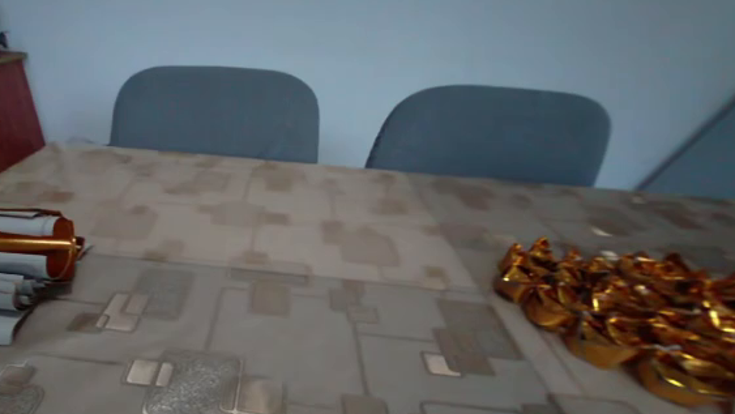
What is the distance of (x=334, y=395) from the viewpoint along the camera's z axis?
0.293 metres

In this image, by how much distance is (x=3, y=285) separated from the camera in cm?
23.9

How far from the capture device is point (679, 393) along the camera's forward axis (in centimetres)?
39.8

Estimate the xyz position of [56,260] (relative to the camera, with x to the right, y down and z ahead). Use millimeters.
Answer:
(-308, 65, 343)

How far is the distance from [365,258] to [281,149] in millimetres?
441

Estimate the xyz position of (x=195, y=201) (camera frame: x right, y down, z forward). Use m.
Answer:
(-0.233, -0.016, 0.545)

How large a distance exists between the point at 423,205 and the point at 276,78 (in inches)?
17.04

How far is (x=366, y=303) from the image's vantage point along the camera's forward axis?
0.417 metres

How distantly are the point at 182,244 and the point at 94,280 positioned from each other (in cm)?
12.1

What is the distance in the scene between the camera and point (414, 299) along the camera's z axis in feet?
1.461

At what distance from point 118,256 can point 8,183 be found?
0.943ft

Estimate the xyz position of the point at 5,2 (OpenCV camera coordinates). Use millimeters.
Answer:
(-1434, -1134, 1491)

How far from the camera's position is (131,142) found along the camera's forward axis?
71.2 centimetres

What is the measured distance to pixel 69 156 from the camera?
24.12 inches

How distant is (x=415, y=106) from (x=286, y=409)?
28.14 inches

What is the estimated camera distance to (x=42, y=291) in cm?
29.7

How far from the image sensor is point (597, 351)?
40.9cm
